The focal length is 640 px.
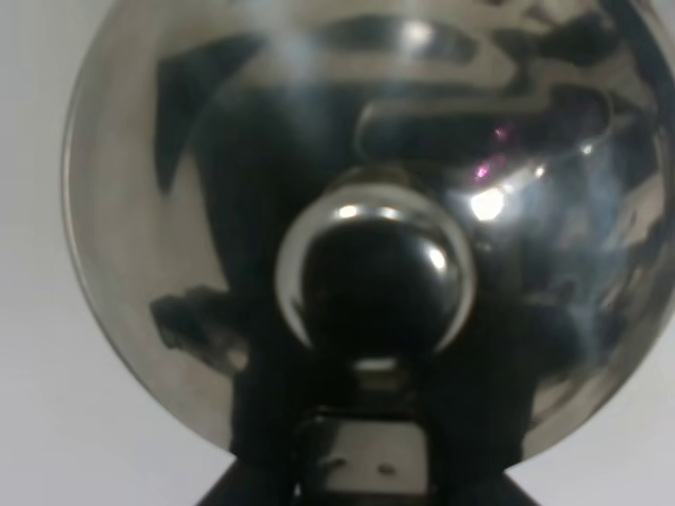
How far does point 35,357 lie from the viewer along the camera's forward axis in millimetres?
381

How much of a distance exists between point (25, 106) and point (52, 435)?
0.194m

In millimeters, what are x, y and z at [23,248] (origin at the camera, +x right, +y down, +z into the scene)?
(-180, -1, 375)

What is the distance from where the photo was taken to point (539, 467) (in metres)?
0.383

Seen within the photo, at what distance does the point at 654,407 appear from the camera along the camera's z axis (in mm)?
305

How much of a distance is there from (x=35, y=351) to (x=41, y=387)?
0.022 meters

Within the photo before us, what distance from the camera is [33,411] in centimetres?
38.5

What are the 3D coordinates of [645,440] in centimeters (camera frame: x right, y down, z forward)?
(15.4, 9.5, 32.2)

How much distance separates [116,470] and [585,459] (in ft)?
0.897

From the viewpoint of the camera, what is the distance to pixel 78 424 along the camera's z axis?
38.7cm

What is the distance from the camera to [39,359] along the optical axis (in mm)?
381

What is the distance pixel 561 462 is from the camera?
0.370 meters

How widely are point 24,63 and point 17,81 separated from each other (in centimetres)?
1.1

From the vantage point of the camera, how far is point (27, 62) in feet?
1.179
